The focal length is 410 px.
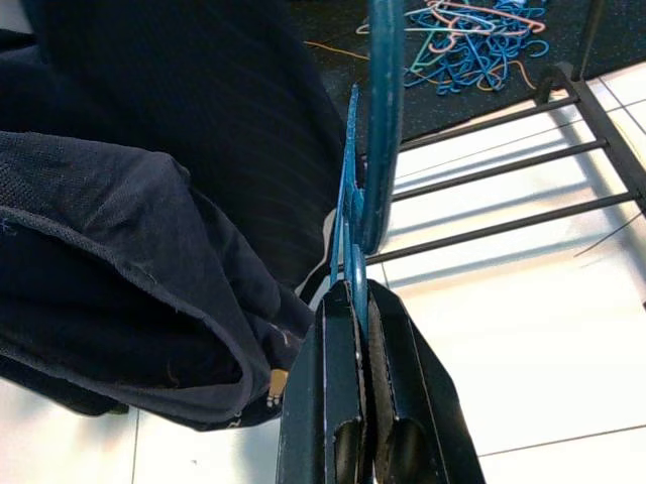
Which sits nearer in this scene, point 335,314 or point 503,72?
point 335,314

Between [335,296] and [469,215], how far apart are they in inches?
32.56

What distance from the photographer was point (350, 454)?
6.5cm

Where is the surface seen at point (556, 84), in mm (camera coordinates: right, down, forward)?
(506, -336, 888)

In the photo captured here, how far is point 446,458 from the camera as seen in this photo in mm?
62

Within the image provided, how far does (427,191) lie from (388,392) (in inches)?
27.98

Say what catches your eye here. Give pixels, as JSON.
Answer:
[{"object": "blue hanger", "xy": [384, 121]}]

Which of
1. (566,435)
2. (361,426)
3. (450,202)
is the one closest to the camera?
(361,426)

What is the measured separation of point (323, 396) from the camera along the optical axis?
68 millimetres

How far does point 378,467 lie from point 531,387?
73.6 cm

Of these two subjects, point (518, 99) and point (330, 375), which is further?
point (518, 99)

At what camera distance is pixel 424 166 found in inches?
36.85

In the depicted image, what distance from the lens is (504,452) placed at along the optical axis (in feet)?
2.160

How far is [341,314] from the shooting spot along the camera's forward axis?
0.273 ft

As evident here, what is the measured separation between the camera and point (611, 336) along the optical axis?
0.686m

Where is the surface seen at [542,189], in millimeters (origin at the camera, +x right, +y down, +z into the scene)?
(445, -101, 830)

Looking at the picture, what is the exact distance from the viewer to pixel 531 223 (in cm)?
67.5

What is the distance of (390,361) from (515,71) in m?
1.084
